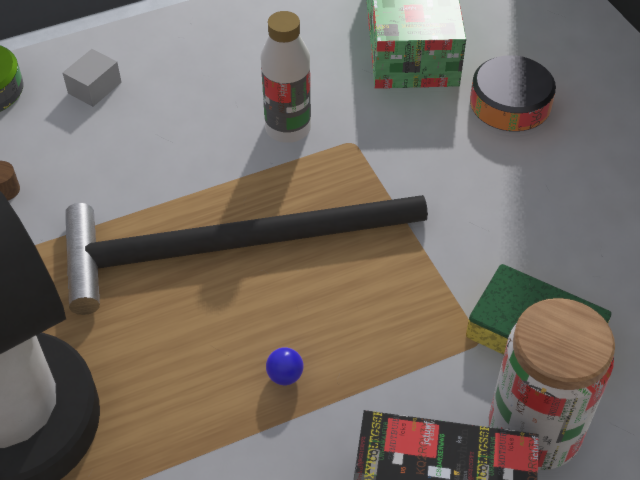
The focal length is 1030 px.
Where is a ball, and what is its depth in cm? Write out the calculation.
Position in the image: (284, 366)
Edges: (284, 347), (284, 384)
Span in pixels = 384 - 347 = 37 px
Actual span ~ 3.1 cm
Distance from the camera = focal length * actual span / span in pixels = 1030 * 3.1 / 37 = 86.3 cm
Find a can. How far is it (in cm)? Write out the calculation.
Position in the image: (512, 93)
Edges: (472, 85), (552, 101)
Span in pixels = sqrt((552 - 472)**2 + (101 - 85)**2) = 82 px
Actual span ~ 8.1 cm
Distance from the camera = focal length * actual span / span in pixels = 1030 * 8.1 / 82 = 101.7 cm
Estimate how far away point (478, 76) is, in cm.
106.3
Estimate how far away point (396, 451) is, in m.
0.76
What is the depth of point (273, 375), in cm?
86.0
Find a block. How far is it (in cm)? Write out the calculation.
Position in the image: (92, 77)
Edges: (72, 94), (112, 60)
Span in pixels = sqrt((112 - 72)**2 + (94 - 60)**2) = 52 px
Actual span ~ 5.6 cm
Distance from the camera = focal length * actual span / span in pixels = 1030 * 5.6 / 52 = 110.9 cm
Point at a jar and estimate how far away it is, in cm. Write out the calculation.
Position in the image: (553, 377)
Edges: (528, 431), (581, 303)
Span in pixels = sqrt((581 - 528)**2 + (431 - 303)**2) = 139 px
Actual span ~ 10.6 cm
Distance from the camera = focal length * actual span / span in pixels = 1030 * 10.6 / 139 = 78.5 cm
